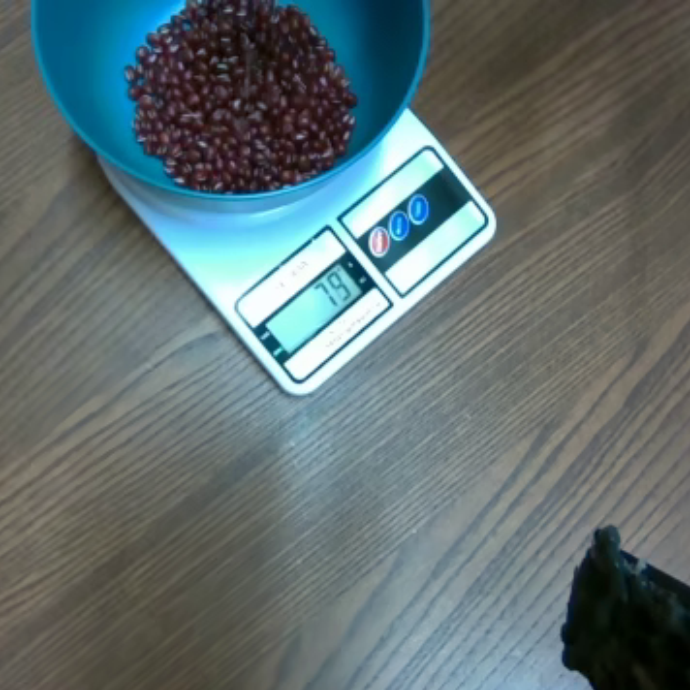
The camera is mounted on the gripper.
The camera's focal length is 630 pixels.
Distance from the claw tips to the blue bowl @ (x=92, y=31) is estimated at 29 cm.
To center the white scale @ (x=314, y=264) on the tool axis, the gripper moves 2 cm to the right and 3 cm down.
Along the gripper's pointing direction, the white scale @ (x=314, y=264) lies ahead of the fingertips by 25 cm.
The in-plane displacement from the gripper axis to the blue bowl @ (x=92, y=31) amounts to 9 cm to the left and 8 cm up.
